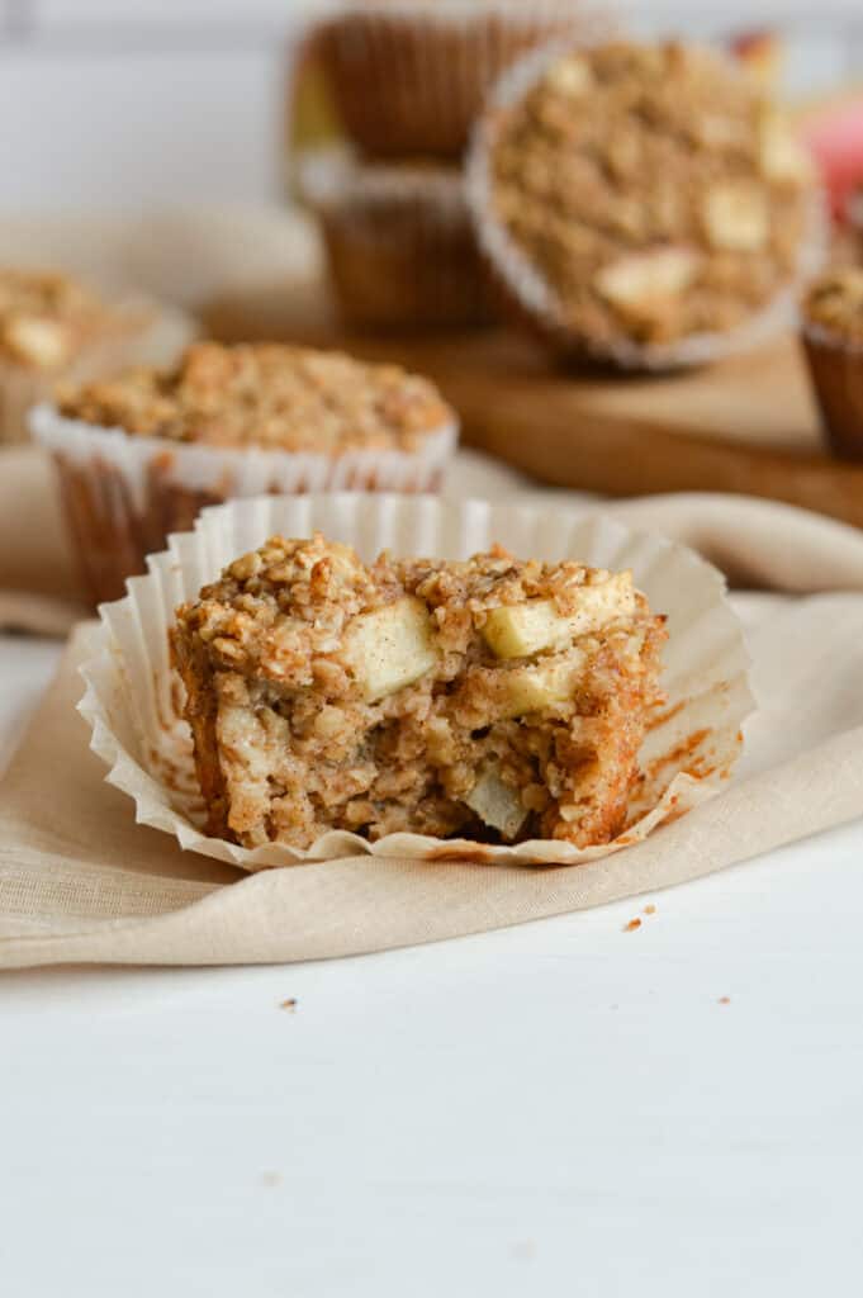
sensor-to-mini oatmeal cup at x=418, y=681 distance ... 15.1 inches
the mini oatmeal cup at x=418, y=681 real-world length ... 3.7 inches
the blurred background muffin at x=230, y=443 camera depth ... 19.1 inches
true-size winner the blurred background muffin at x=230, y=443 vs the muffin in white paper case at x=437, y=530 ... the muffin in white paper case
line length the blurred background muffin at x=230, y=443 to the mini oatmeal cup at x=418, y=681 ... 4.5 inches
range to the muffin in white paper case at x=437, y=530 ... 17.6 inches
